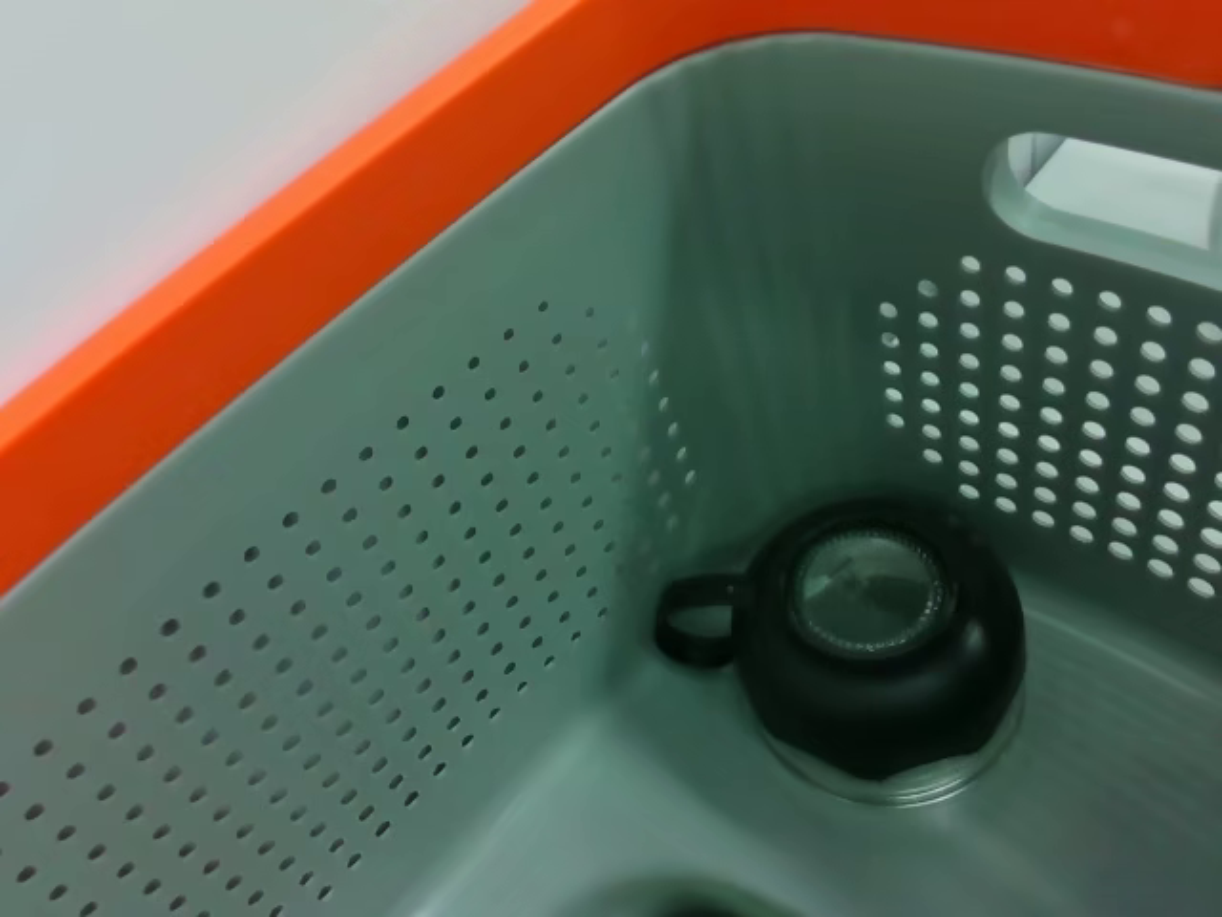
Quick check: width of the black teacup near (881, 639), in mm? A rough figure will do.
77 mm
What's the z-distance of the black teacup near (881, 639) from the camera, in mm? A rough figure will do.
286 mm
